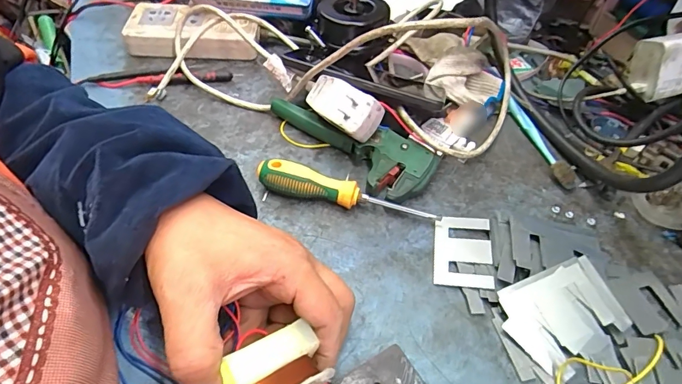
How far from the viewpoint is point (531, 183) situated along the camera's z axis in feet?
1.294

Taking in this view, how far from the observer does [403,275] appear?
326mm

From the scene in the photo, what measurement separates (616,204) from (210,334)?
0.364 metres

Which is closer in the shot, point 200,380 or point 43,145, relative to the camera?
point 200,380

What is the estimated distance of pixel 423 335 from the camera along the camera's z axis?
11.58 inches

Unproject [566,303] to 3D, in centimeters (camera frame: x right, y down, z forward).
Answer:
(15.9, 7.9, 29.7)

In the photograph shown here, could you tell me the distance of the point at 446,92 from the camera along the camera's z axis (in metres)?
0.450

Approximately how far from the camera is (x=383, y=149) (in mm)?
386

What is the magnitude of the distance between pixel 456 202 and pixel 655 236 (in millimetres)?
169

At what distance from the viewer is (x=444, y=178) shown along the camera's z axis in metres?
0.393

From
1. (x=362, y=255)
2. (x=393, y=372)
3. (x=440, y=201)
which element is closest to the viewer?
(x=393, y=372)

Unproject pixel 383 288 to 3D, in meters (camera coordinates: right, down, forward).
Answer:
(0.032, 0.073, 0.317)

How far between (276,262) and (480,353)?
159 mm

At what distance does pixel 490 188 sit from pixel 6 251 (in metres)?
0.353

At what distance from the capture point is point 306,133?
0.421 m

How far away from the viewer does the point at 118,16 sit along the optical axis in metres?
0.538

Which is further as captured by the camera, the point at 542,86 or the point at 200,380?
the point at 542,86

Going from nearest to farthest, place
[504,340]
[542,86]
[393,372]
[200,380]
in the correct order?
[200,380], [393,372], [504,340], [542,86]

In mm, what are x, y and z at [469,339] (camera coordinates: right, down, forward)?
(90, 104, 294)

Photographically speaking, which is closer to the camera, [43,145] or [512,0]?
[43,145]

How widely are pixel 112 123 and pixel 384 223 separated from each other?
21.5 centimetres

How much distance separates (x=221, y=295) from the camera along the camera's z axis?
223 mm

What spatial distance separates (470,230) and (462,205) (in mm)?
30
